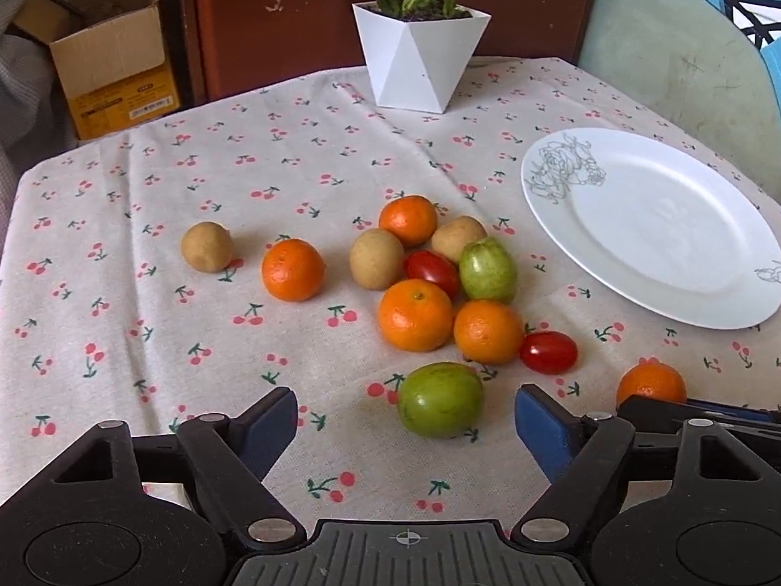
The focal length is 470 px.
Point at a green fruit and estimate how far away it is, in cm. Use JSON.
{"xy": [441, 398], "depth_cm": 16.7}
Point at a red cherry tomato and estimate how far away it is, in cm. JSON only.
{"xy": [549, 353], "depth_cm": 19.7}
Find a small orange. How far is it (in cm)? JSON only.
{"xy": [292, 269], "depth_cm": 20.7}
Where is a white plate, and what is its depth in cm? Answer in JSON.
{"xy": [635, 209], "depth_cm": 29.3}
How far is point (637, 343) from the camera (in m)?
0.221
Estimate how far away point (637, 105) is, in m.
0.432
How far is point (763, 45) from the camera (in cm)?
31.2
